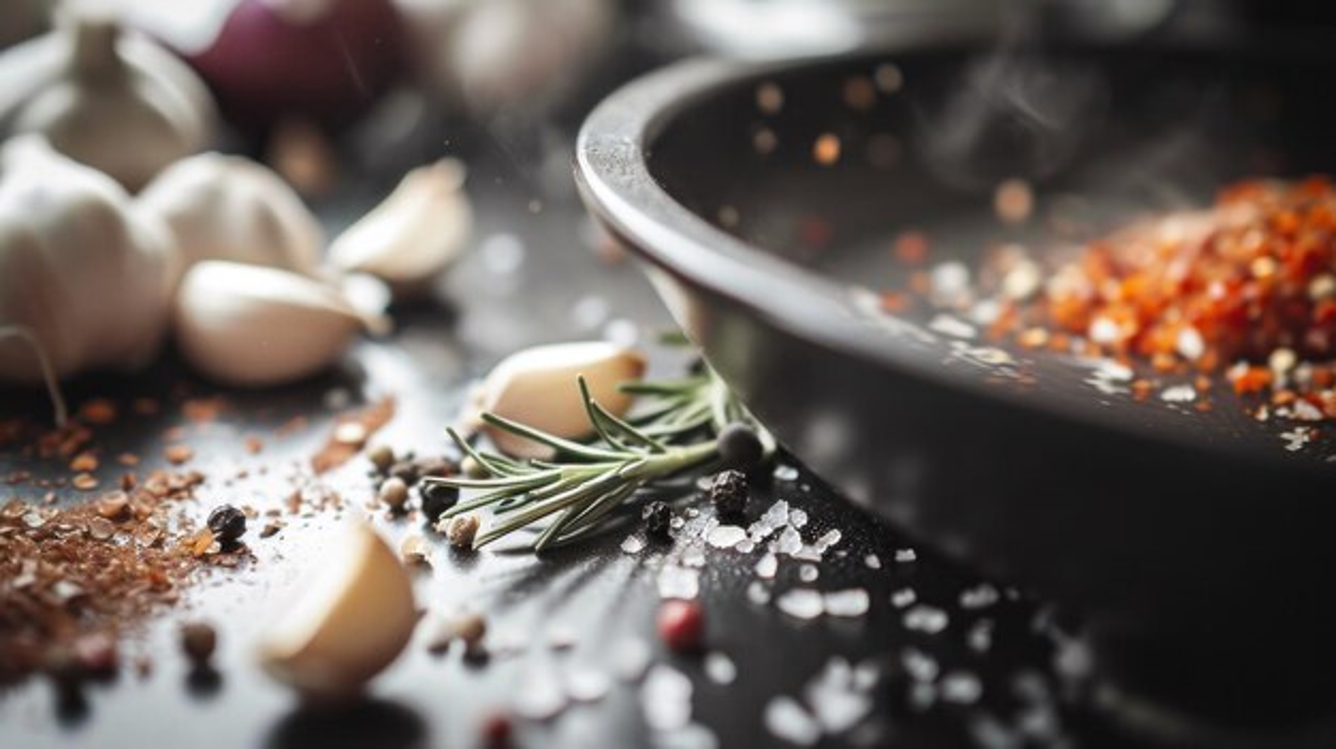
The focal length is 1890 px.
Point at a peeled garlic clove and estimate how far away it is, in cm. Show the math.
Position in the image: (261, 323)
Edges: (176, 314), (378, 331)
Span in the image = √((378 - 176)² + (331 - 314)²) = 203 px
Physical span ≈ 3.2 cm
Depth = focal length · physical span / span in the image = 1890 · 3.2 / 203 = 29.8 cm
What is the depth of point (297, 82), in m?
0.390
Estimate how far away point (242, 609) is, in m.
0.245
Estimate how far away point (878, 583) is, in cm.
24.9
